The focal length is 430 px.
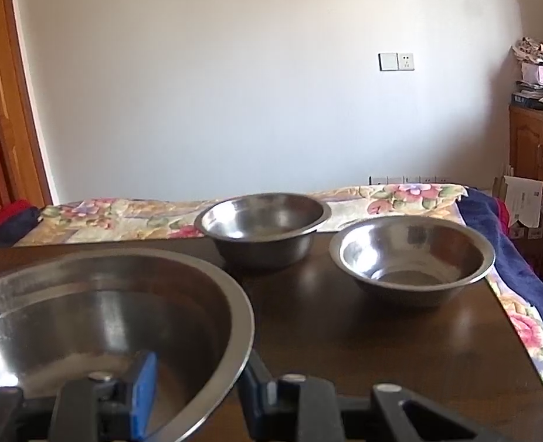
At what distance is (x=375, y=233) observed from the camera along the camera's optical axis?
1.172 feet

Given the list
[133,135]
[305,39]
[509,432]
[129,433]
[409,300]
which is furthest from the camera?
[133,135]

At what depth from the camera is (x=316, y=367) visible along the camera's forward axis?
25.7 cm

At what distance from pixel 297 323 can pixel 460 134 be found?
6.463ft

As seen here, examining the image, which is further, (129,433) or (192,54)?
(192,54)

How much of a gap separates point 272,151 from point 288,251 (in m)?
1.781

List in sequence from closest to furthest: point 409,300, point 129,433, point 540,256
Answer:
point 129,433 < point 409,300 < point 540,256

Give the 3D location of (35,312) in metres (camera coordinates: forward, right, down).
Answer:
(0.175, -0.109, 0.042)

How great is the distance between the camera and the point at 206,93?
2.040 metres

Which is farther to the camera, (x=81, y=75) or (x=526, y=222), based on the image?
(x=81, y=75)

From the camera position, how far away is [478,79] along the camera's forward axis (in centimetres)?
185.6

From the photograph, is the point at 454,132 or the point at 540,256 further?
the point at 454,132

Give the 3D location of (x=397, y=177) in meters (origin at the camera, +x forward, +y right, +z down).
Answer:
(2.084, 0.635, -0.221)

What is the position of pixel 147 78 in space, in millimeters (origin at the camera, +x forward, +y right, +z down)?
(2039, -607, -733)

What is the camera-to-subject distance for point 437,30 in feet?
5.932

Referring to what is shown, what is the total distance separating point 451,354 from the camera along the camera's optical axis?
25.4cm

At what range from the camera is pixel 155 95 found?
2.068 m

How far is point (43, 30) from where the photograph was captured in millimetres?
1973

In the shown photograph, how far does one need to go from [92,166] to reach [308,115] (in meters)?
1.203

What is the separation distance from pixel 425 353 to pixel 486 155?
6.667 feet

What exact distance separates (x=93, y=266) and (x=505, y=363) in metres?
0.250

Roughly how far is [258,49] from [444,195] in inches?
45.93

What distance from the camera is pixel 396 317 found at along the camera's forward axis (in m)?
0.298
